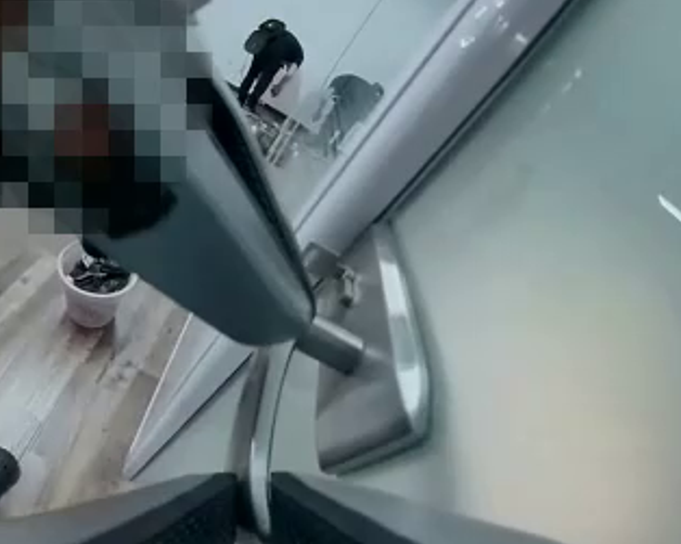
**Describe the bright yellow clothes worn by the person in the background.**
The person in the background is wearing dark clothes, not bright yellow ones.

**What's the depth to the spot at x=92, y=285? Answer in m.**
0.846 m

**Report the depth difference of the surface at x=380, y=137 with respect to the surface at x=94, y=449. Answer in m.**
-0.446 m

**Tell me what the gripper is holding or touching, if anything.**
The gripper seems to be at a metal handle fitting on a pale surface, though it's hard to tell whether it is gripping it.

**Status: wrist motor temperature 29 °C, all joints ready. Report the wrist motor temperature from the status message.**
The wrist motor temperature is 29 °C.

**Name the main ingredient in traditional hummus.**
Chickpeas

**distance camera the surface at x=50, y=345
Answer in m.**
0.770 m

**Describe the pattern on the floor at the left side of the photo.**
The floor has a wood-grain plank pattern in light brown and grayish tones.

